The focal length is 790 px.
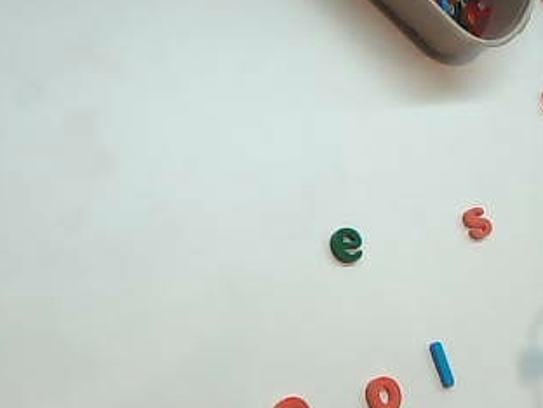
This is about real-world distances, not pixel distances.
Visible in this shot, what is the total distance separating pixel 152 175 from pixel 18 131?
0.259 feet

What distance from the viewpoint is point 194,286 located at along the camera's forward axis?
48.2cm

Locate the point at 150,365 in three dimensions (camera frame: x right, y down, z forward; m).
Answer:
(-0.070, 0.093, 0.455)

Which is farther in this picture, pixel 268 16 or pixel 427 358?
pixel 268 16

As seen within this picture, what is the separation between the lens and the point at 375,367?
1.666 feet

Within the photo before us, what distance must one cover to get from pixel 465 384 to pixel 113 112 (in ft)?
0.960

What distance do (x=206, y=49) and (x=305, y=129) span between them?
0.084 metres

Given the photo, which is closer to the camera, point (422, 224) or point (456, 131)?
point (422, 224)

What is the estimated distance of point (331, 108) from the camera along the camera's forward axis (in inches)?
22.30

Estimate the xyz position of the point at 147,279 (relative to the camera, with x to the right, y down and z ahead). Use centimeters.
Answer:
(-7.4, 4.5, 47.3)

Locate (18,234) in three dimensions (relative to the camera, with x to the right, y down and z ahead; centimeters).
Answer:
(-14.1, 1.8, 45.6)

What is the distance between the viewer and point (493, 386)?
537 millimetres

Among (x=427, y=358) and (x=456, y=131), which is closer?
(x=427, y=358)

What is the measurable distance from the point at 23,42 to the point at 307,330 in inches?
9.60

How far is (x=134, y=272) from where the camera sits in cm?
47.2

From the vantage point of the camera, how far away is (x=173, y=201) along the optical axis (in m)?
0.497

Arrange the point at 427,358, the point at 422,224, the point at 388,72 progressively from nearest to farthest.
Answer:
1. the point at 427,358
2. the point at 422,224
3. the point at 388,72

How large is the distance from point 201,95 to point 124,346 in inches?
6.88

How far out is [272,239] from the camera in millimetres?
513

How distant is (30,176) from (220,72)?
5.75 inches

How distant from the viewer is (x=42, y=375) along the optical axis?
0.432 meters

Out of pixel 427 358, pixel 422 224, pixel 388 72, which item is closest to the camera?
pixel 427 358

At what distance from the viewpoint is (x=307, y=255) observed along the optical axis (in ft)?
1.700
